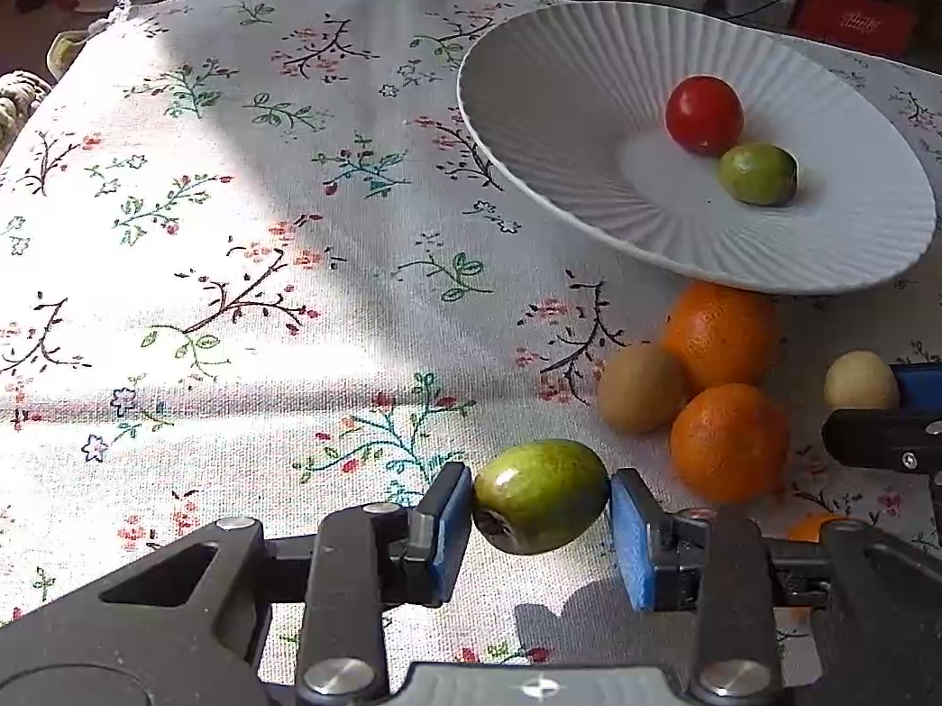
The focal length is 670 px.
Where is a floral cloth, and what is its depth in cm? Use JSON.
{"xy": [218, 215], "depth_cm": 23.8}
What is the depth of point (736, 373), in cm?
20.2
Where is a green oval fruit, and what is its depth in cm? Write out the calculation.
Position in the image: (540, 495)
Edges: (541, 440), (541, 554)
Apparent span = 554 - 440 = 114 px
Actual span ≈ 2.5 cm
Depth = focal length × actual span / apparent span = 670 × 2.5 / 114 = 14.7 cm
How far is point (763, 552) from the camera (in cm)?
9.0
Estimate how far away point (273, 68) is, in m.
0.302
